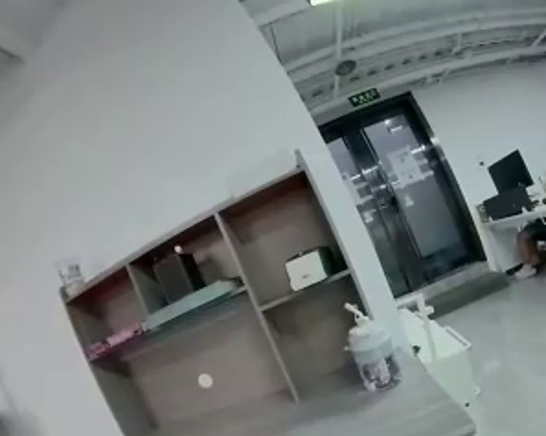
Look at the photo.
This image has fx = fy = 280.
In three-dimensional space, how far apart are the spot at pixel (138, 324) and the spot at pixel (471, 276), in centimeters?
371.6
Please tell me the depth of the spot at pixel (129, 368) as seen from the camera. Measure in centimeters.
82.3
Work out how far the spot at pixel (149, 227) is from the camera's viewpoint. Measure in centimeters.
89.1
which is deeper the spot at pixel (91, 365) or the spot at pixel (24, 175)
spot at pixel (24, 175)
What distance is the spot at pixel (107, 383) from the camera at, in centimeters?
72.7
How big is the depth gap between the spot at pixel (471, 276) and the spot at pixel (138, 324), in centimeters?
235.9
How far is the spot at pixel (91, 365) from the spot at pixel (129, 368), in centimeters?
14.9
